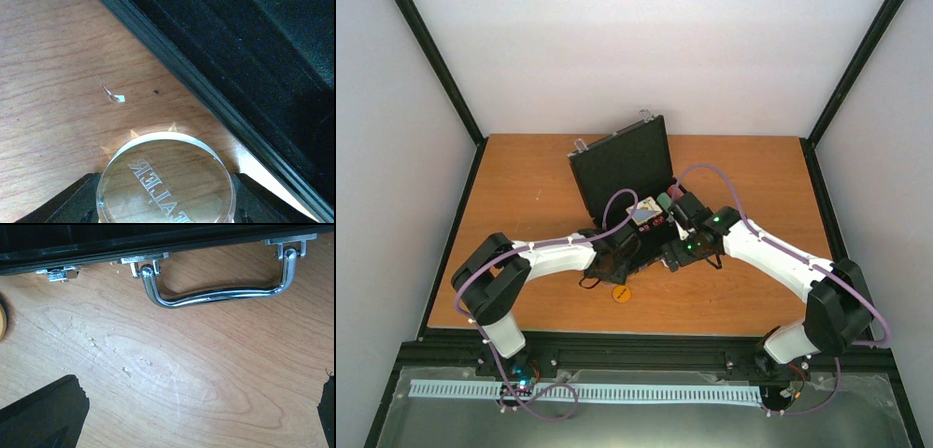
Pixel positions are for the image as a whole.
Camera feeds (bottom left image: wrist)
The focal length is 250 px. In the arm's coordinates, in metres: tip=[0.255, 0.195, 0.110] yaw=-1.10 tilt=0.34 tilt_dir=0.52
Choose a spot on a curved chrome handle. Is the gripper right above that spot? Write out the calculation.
Curved chrome handle: pixel (219, 295)
Going straight down, the gripper lands at: (204, 330)
Gap right in the image ≈ 0.011 m
Gap up in the image ≈ 0.028 m
Image right, in the arm's axes = (cos(yaw), sin(yaw)) = (cos(-1.10), sin(-1.10)) = (0.454, -0.891)
Image up, in the arm's axes = (-sin(yaw), cos(yaw)) = (0.891, 0.454)
Move = gap right · image right + gap up · image up = 0.011 · (0.454, -0.891) + 0.028 · (0.891, 0.454) = (0.030, 0.003) m
New position = tip + move = (0.255, 0.195) + (0.030, 0.003) = (0.285, 0.198) m
Length of the move = √(0.030² + 0.003²) = 0.030 m
Lined up (within 0.02 m)? 0.030 ≥ 0.02, so no
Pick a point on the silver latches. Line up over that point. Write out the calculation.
Silver latches: pixel (58, 274)
Going straight down, the gripper lands at: (204, 330)
Gap right in the image ≈ -0.097 m
Gap up in the image ≈ 0.044 m
Image right, in the arm's axes = (cos(yaw), sin(yaw)) = (cos(-1.10), sin(-1.10)) = (0.454, -0.891)
Image up, in the arm's axes = (-sin(yaw), cos(yaw)) = (0.891, 0.454)
Move = gap right · image right + gap up · image up = -0.097 · (0.454, -0.891) + 0.044 · (0.891, 0.454) = (-0.005, 0.106) m
New position = tip + move = (0.255, 0.195) + (-0.005, 0.106) = (0.250, 0.301) m
Length of the move = √((-0.005)² + 0.106²) = 0.106 m
Already lined up (within 0.02 m)? 0.106 ≥ 0.02, so no
